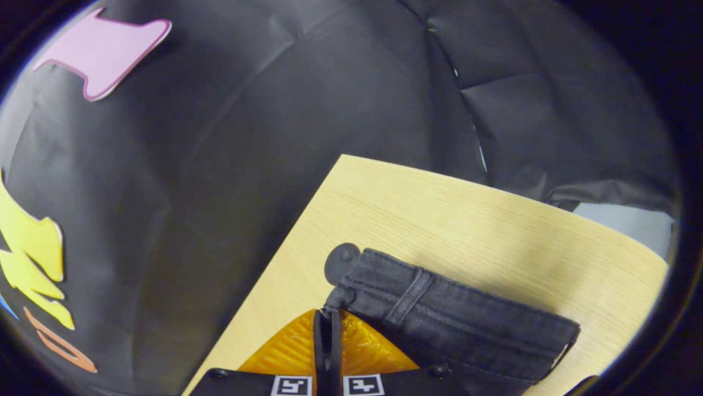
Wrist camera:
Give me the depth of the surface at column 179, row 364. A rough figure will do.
About 289 millimetres.

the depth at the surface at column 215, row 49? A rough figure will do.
Around 245 millimetres.

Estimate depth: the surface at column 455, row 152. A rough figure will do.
About 606 millimetres.

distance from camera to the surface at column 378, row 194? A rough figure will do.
Around 287 millimetres.

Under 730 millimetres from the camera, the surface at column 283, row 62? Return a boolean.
true

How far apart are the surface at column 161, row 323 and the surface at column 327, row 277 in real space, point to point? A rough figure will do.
Straight line: 346 millimetres.

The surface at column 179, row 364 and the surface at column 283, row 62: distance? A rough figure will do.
Just about 737 millimetres.

